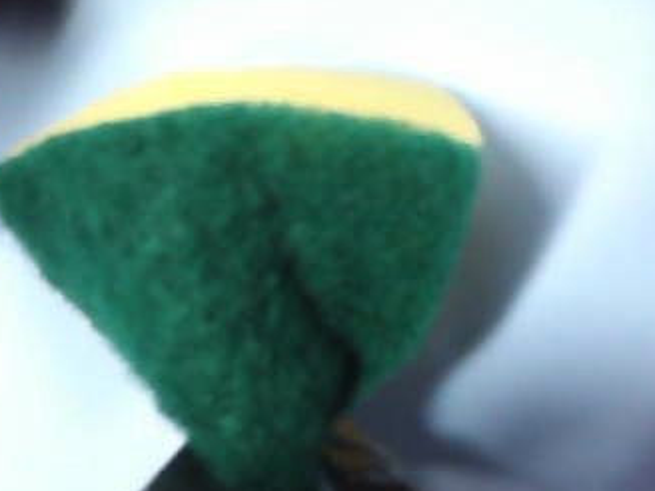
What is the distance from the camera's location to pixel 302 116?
10.7 cm

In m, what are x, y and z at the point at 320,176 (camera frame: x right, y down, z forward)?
(-0.001, -0.008, 0.108)

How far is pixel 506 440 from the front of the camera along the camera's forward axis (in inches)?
8.03

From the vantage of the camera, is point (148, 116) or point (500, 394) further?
point (500, 394)

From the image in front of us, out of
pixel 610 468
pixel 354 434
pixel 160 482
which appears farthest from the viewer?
pixel 610 468

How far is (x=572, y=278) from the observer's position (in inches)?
7.81

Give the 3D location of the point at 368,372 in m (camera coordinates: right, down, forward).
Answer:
(0.005, 0.016, 0.115)

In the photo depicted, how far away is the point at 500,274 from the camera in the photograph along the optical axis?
0.20 meters

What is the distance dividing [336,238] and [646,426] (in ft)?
0.38

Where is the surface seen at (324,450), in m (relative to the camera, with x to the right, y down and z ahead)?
(0.000, 0.025, 0.110)

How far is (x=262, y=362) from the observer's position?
0.10 metres

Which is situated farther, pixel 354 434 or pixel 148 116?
pixel 354 434

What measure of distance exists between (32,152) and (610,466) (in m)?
0.14

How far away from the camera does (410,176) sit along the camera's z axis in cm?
11.3

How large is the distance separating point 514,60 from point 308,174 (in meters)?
0.10

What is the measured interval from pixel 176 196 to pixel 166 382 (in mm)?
22

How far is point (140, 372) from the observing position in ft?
0.35

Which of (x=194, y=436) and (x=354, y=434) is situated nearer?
(x=194, y=436)

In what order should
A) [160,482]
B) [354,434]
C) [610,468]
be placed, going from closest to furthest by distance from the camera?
1. [160,482]
2. [354,434]
3. [610,468]

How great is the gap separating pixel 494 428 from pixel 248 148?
12.2cm

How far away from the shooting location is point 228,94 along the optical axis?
0.16 metres

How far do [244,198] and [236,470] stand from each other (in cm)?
3.1

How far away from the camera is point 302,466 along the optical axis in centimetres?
10.5
